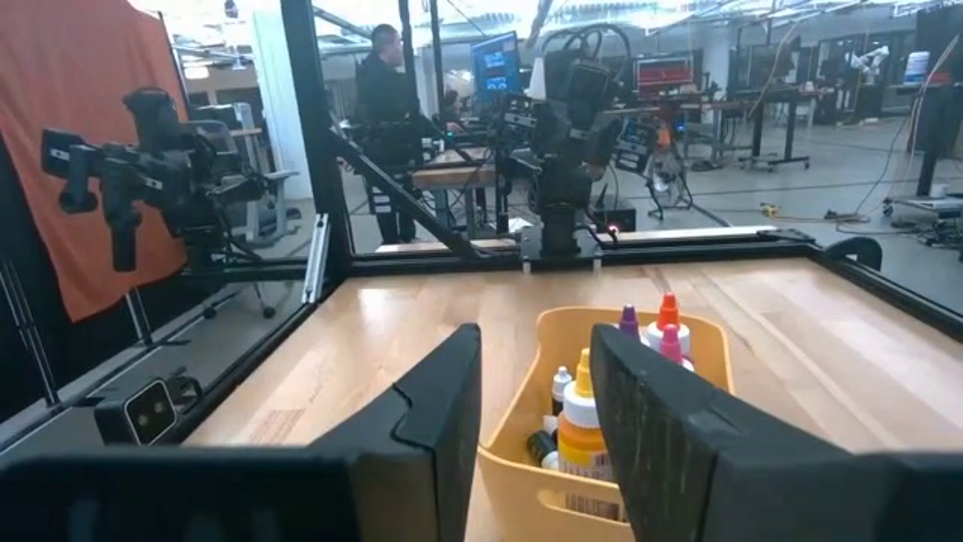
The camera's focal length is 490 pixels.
* **forward reach from the fingertips to the white cap located at [580, 411] (cm):** 12.1
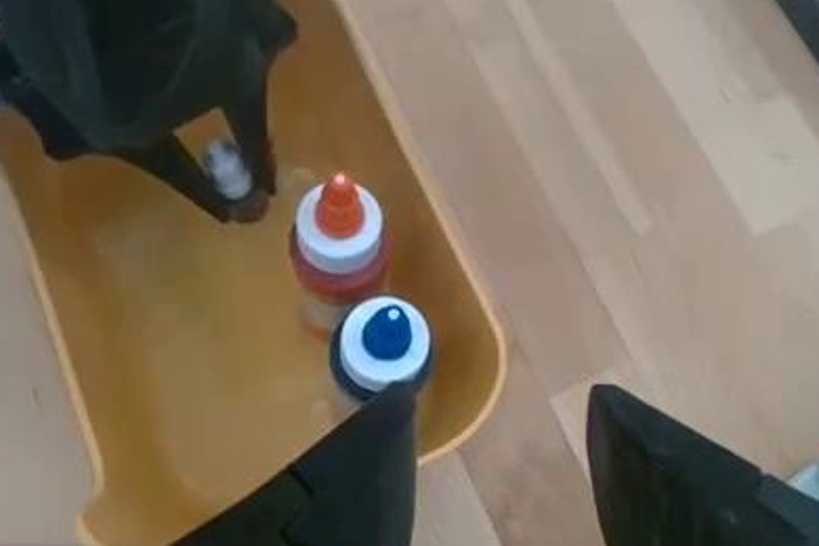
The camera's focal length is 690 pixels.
* **forward reach from the fingertips to the orange tray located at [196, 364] (cm):** 16.9
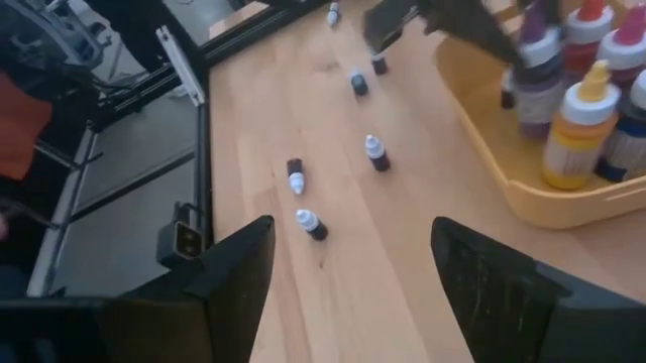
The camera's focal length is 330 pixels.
* **forward reach from the fingertips to the yellow cap (cm):** 11.6
